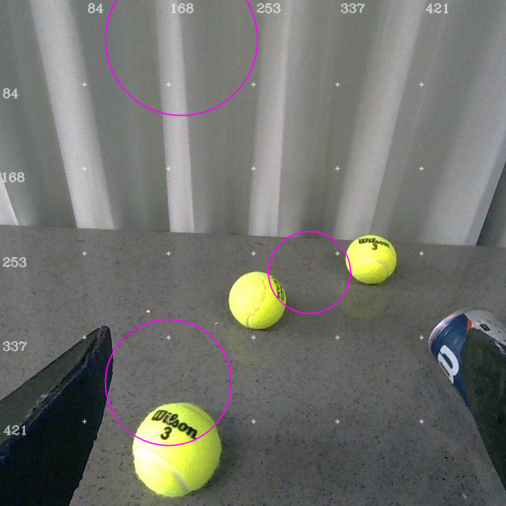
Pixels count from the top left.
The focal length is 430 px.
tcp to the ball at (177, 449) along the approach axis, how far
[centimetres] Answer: 12.0 cm forward.
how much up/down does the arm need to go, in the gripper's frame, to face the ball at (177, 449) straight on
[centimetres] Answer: Moving 20.8 cm down aligns it.
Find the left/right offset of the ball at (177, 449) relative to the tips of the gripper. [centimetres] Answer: Something like 5.7 cm to the left.
